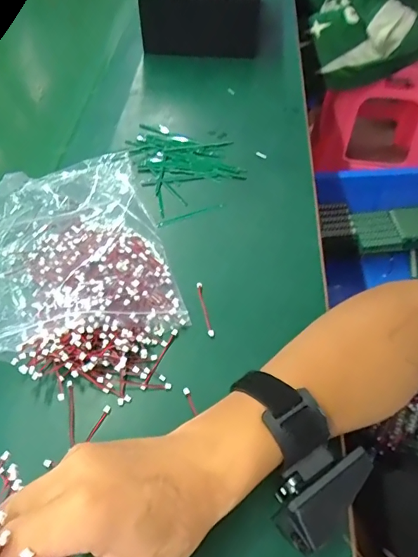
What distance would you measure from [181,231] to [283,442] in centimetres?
24.6

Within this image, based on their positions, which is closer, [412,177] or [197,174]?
[197,174]

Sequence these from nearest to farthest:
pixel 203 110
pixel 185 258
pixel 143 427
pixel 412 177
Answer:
pixel 143 427
pixel 185 258
pixel 203 110
pixel 412 177

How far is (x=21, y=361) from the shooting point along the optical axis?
33.9 cm

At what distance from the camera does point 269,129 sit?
55.4cm

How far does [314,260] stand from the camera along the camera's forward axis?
434mm

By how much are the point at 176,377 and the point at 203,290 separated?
0.290ft

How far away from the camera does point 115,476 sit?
213 mm

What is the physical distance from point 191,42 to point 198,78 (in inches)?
3.75

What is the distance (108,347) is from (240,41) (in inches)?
21.46

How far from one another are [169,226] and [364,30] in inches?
37.71

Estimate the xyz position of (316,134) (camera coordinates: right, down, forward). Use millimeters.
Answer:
(338, -452, 1374)

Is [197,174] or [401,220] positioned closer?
[197,174]

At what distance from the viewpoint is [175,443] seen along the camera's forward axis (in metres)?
0.250

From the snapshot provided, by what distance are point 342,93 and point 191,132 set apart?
2.608 feet

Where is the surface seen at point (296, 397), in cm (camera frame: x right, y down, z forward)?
(5.3, 7.2, 26.9)

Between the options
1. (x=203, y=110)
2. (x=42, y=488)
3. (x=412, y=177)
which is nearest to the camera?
(x=42, y=488)

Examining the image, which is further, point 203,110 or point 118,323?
point 203,110

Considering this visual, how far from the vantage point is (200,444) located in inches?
9.85

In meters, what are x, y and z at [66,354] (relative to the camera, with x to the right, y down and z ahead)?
(-0.113, 0.060, 0.343)

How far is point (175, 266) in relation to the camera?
16.32 inches

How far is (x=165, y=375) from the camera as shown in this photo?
35.1 centimetres

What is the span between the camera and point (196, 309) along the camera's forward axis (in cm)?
38.8
